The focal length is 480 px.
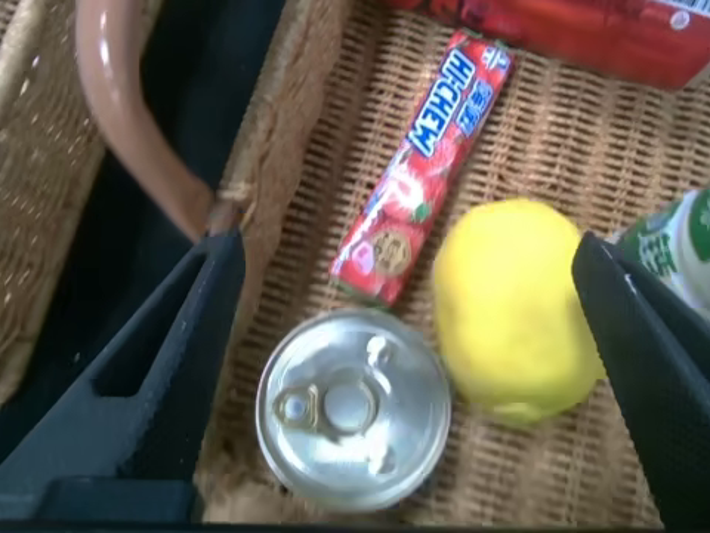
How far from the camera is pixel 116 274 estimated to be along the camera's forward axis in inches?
8.56

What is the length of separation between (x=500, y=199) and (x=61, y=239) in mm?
195

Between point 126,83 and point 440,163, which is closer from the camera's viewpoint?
point 126,83

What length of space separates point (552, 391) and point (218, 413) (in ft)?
0.43

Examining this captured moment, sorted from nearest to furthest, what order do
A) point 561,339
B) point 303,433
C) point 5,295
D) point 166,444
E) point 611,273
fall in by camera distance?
1. point 166,444
2. point 611,273
3. point 561,339
4. point 303,433
5. point 5,295

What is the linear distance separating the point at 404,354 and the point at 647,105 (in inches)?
6.93

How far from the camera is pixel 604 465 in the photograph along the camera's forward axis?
0.19m

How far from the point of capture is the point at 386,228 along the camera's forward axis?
197 millimetres

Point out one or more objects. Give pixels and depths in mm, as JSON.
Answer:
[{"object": "silver can", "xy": [354, 403], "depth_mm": 166}, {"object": "yellow lemon", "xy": [518, 310], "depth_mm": 143}, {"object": "red candy stick", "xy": [422, 169], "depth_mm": 204}]

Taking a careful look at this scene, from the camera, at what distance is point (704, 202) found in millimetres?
136

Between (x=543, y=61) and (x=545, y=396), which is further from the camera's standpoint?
(x=543, y=61)

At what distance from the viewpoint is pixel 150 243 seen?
8.68 inches

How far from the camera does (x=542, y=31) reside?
0.21 metres

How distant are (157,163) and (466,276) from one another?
9.4 centimetres

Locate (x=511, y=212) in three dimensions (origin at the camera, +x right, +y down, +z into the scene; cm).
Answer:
(5.1, -1.8, 15.5)

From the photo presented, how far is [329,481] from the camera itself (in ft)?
0.52

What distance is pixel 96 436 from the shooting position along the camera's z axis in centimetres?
7.4

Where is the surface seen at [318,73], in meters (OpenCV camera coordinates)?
(-0.015, -0.081, 0.203)
